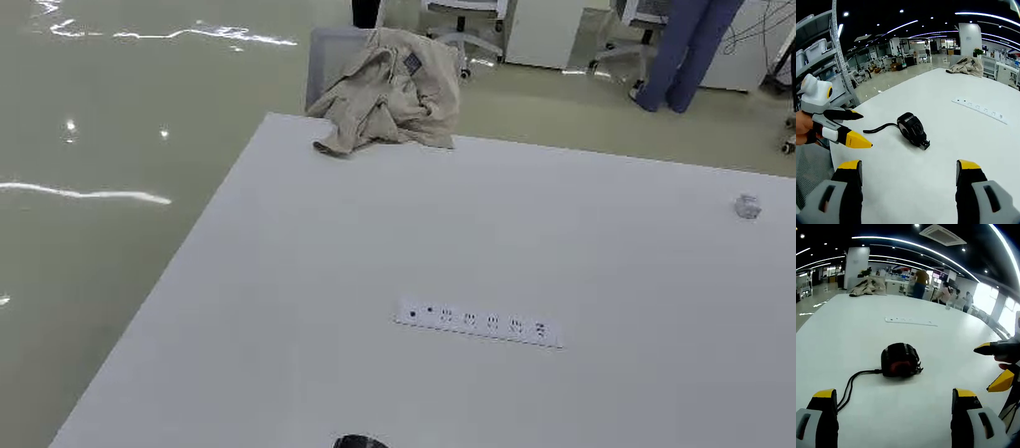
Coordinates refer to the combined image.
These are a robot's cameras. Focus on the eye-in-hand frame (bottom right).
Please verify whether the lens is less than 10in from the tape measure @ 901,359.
Yes.
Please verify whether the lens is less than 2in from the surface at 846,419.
No.
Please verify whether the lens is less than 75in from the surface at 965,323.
Yes.
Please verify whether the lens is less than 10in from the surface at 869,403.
Yes.
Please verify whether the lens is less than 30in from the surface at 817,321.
Yes.
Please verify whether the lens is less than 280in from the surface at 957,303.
Yes.
